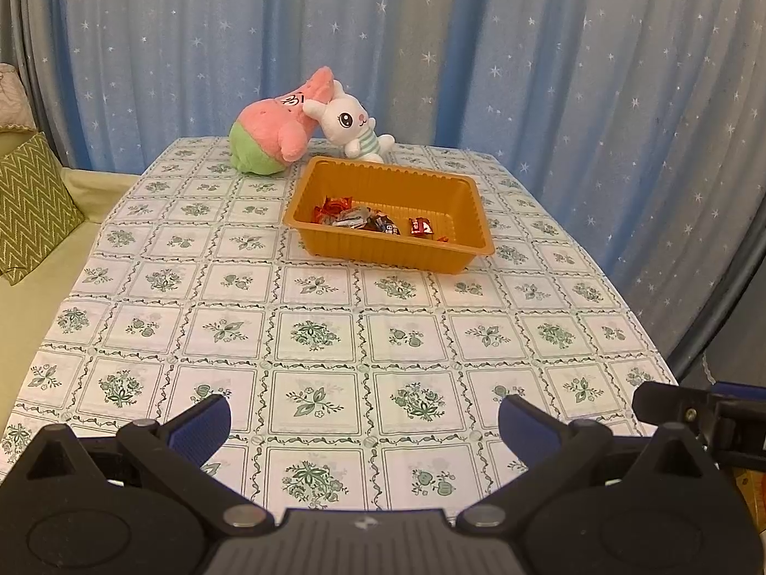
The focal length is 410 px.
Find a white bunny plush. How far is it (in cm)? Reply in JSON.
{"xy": [347, 125], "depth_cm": 70.8}
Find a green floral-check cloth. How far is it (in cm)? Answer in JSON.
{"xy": [365, 381], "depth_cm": 40.6}
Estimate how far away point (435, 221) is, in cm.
65.5
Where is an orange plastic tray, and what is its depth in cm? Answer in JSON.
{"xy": [448, 200], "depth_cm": 65.8}
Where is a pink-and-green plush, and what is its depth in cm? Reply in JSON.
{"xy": [271, 132], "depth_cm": 66.1}
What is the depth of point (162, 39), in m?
0.89
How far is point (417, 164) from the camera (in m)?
0.85
